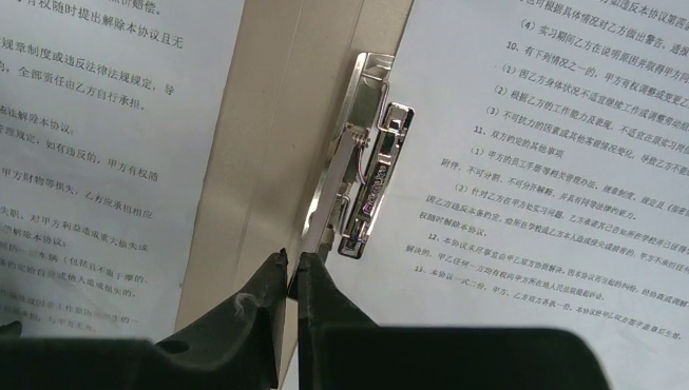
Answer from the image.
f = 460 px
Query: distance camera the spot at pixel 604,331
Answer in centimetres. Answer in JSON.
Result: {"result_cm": 22.8}
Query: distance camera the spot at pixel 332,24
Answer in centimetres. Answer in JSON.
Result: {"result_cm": 16.8}
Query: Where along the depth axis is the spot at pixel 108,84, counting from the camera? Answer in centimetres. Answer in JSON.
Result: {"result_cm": 16.9}
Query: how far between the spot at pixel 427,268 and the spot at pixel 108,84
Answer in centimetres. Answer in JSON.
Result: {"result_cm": 15.3}
